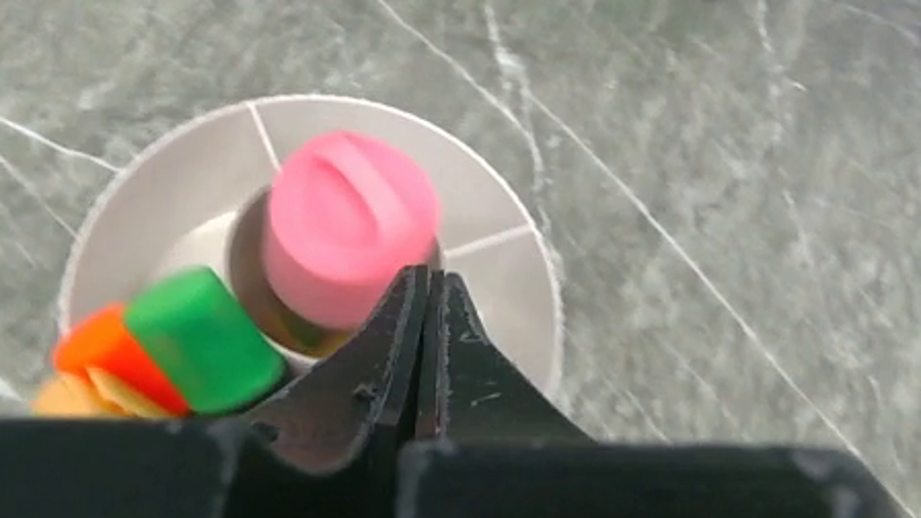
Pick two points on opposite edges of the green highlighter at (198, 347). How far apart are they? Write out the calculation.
Real size ≈ 2.4 cm
Endpoints: (167, 372), (243, 312)
Apparent size = sqrt((243 - 167)^2 + (372 - 312)^2) = 97 px
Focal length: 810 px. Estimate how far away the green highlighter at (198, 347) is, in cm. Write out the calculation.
Depth = focal length * real size / apparent size = 810 * 2.4 / 97 = 20.0 cm
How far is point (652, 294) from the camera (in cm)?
38.6
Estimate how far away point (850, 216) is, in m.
0.444
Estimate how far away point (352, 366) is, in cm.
9.5
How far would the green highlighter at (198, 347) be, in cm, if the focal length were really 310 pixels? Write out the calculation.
Depth = focal length * real size / apparent size = 310 * 2.4 / 97 = 7.7 cm
